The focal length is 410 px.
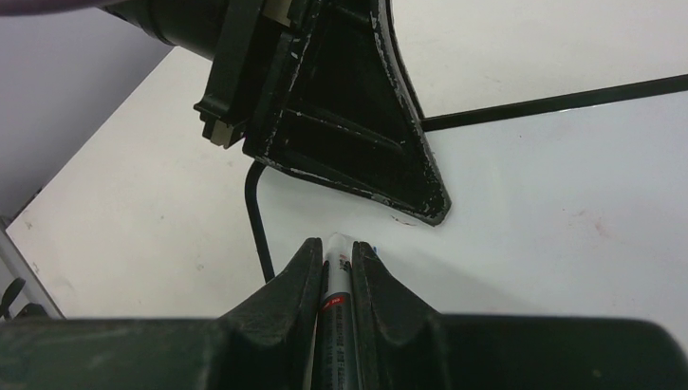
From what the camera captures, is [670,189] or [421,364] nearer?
[421,364]

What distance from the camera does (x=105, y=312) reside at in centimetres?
43.1

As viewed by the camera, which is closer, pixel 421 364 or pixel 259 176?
pixel 421 364

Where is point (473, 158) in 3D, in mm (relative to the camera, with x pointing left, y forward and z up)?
(-52, 166, 14)

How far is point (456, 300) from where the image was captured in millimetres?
177

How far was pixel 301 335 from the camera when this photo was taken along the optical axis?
0.234ft

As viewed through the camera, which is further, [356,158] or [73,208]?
[73,208]

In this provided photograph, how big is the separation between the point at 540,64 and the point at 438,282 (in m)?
0.319

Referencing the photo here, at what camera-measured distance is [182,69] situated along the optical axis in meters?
0.562

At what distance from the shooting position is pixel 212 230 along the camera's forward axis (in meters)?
0.435

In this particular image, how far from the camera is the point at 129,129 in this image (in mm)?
543

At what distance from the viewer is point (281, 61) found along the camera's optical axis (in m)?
0.140

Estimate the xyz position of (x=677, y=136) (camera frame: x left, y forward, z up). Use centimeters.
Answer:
(-12.0, 14.6, 2.1)

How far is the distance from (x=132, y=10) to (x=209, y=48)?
32 millimetres

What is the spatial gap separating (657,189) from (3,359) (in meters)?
0.187

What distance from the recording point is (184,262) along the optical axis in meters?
0.428

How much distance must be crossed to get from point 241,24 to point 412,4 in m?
0.413

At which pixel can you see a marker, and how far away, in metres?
[336, 300], 0.106 metres
